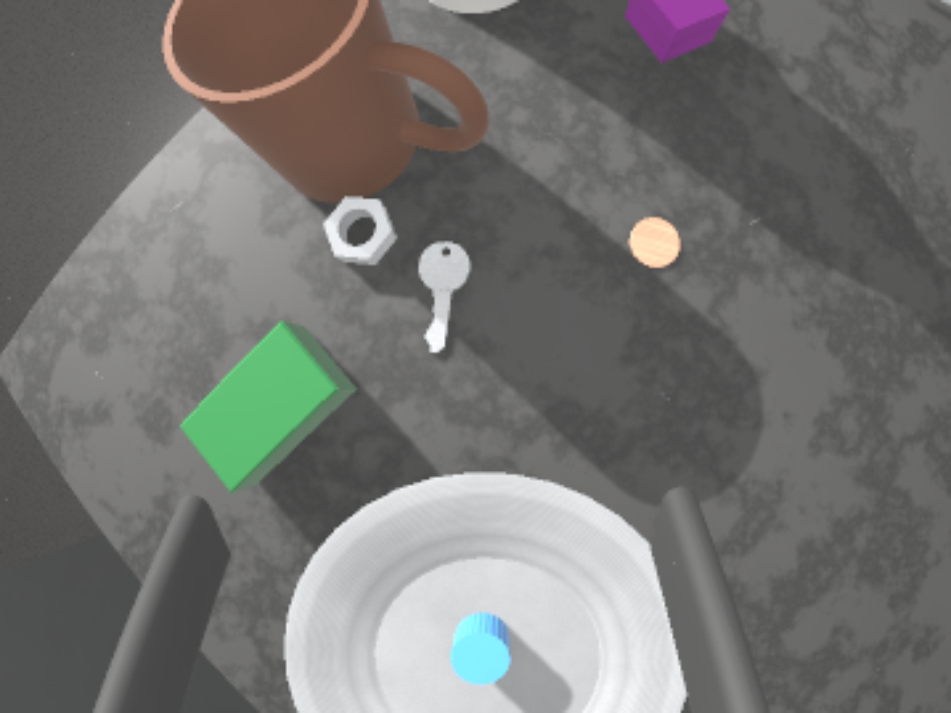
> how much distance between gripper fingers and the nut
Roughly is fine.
166mm.
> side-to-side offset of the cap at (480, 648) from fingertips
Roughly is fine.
Right by 8mm.
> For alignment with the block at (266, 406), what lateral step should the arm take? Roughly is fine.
Left by 73mm.
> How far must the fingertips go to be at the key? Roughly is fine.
142mm.
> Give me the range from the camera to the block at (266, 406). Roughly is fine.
226mm.
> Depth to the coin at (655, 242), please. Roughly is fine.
248mm.
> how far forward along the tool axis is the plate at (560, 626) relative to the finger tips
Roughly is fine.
58mm.
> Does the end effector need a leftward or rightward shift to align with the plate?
Right.
